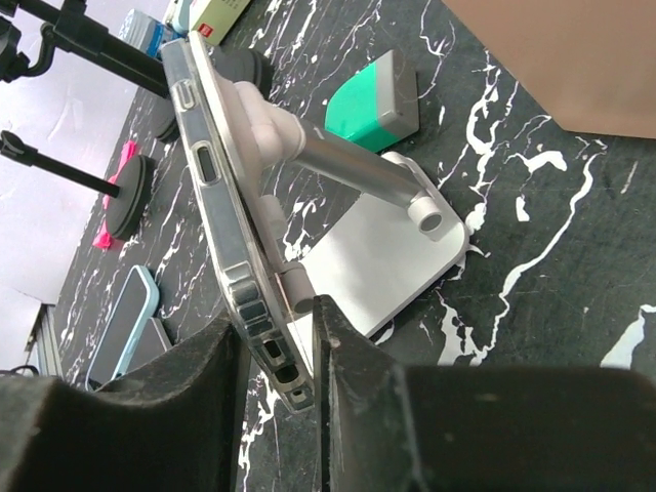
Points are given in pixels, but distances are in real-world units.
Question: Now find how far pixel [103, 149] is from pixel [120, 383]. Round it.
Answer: Approx. 31 in.

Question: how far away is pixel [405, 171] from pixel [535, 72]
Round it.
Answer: Approx. 2 in.

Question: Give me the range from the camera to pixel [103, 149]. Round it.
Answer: Approx. 30 in.

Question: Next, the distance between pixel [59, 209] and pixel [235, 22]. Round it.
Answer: Approx. 19 in.

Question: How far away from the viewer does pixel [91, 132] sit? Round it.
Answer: Approx. 29 in.

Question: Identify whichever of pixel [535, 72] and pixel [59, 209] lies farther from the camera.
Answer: Pixel [59, 209].

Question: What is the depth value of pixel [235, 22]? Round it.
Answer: Approx. 18 in.

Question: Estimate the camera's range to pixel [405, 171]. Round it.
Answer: Approx. 7 in.

